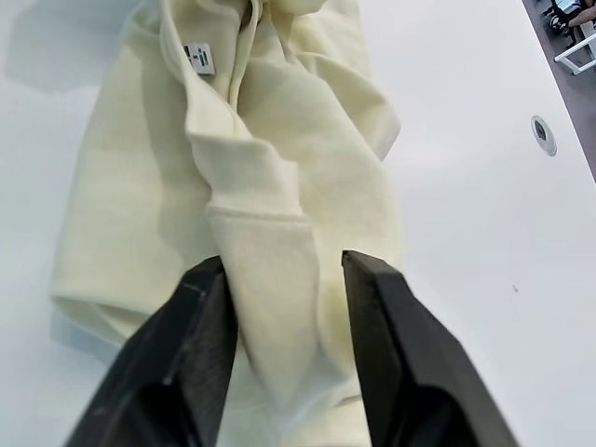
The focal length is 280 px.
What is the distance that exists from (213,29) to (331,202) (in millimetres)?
96

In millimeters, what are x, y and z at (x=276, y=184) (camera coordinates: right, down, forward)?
(-7, -17, 89)

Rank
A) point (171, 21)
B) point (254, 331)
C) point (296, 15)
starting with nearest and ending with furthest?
point (254, 331)
point (171, 21)
point (296, 15)

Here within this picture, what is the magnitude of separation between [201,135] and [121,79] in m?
0.06

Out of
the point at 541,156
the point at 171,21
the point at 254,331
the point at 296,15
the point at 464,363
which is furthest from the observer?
the point at 541,156

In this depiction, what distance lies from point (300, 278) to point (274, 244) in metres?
0.01

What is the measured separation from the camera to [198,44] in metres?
0.12

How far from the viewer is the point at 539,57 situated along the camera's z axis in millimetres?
456

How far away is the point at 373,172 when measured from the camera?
123 millimetres

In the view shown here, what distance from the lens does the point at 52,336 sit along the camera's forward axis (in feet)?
0.32

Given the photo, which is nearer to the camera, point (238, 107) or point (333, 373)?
point (333, 373)

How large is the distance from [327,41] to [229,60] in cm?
8.9

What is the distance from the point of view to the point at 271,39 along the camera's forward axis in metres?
0.15

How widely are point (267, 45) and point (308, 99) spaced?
0.144 feet

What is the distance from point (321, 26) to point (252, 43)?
76 millimetres

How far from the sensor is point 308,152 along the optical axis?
123 millimetres

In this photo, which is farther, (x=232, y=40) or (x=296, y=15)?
(x=296, y=15)

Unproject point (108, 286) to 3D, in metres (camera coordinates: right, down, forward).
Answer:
(-0.059, 0.015, 0.089)

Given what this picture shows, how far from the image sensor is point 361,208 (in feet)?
0.39

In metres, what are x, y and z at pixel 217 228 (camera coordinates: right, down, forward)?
(-0.024, -0.003, 0.084)

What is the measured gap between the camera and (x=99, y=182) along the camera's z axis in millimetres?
103

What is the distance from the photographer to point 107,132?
112 mm

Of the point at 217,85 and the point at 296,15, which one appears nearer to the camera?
the point at 217,85
